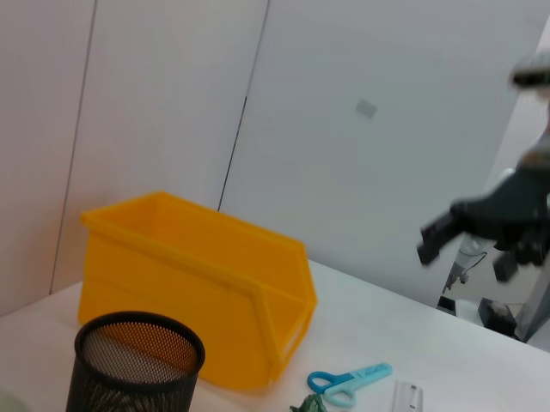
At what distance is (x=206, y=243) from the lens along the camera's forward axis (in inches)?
22.98

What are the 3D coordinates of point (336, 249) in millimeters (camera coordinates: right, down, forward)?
(112, 69, 875)

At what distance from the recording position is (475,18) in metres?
0.742

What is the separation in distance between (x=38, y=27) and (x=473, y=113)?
0.592 meters

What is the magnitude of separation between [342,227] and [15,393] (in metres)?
0.564

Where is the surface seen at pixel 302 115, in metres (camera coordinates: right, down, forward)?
(0.054, -0.151, 0.849)

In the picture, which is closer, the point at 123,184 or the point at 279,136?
the point at 123,184

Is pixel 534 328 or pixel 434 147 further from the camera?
pixel 534 328

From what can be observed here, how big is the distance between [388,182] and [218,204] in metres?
0.299

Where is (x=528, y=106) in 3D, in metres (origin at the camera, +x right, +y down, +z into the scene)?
(1.077, -0.427, 2.203)

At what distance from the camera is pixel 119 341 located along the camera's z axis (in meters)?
0.372

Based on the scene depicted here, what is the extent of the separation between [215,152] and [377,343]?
1.273ft

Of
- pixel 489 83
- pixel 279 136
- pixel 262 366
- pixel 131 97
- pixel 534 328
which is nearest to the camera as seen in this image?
pixel 262 366

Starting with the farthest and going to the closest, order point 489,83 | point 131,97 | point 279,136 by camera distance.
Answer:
point 279,136, point 489,83, point 131,97

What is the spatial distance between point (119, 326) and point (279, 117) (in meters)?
0.559

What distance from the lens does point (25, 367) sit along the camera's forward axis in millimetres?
443

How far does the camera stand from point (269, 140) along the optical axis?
876 mm

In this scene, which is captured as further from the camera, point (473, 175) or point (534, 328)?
point (534, 328)

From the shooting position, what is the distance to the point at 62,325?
513 mm

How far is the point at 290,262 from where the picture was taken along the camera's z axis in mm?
558

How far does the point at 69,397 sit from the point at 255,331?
166mm

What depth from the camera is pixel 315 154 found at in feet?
2.805

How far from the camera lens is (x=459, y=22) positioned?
75.0 centimetres
